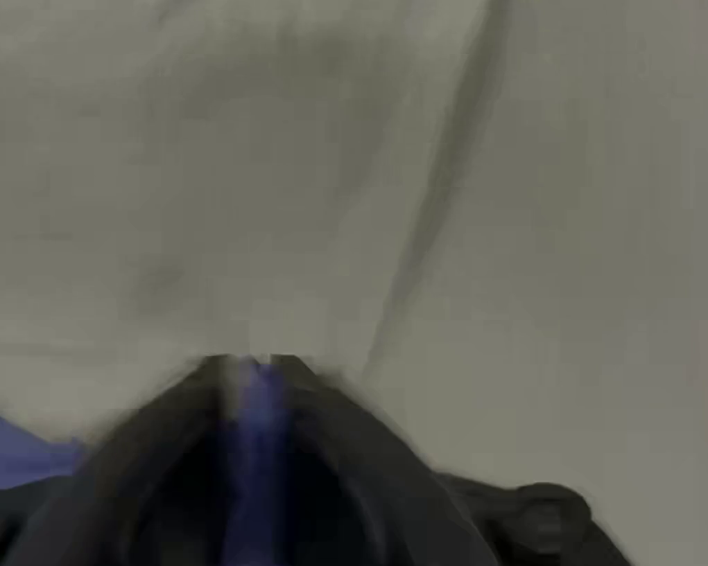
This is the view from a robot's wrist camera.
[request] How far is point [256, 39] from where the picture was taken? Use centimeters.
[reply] 16.3 cm
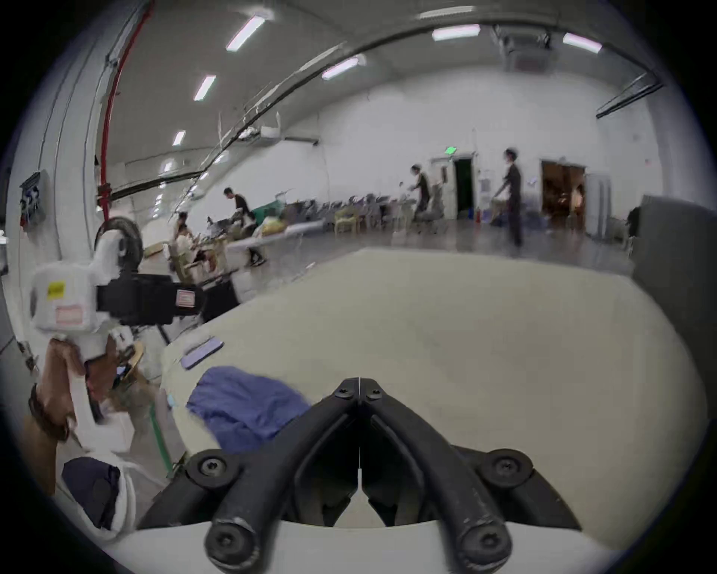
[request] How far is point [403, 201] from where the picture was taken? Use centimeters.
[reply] 524.5 cm
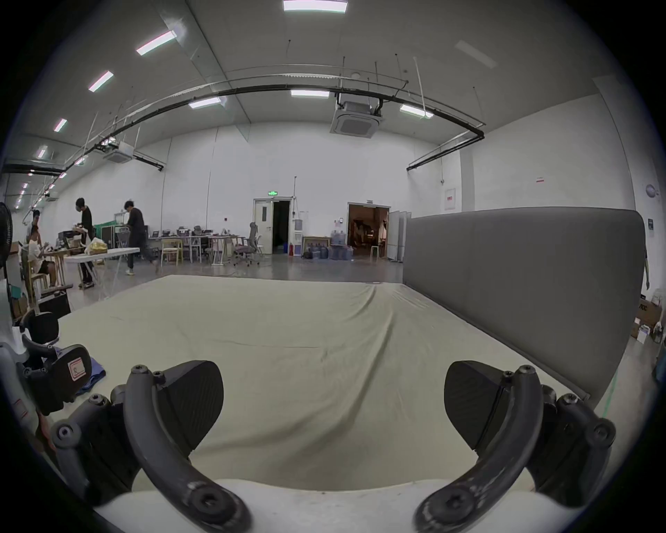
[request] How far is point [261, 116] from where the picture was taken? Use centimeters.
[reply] 558.3 cm
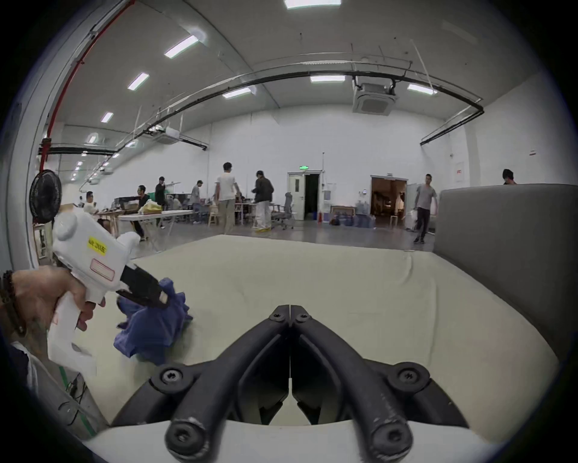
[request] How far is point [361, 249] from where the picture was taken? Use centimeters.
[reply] 119.5 cm
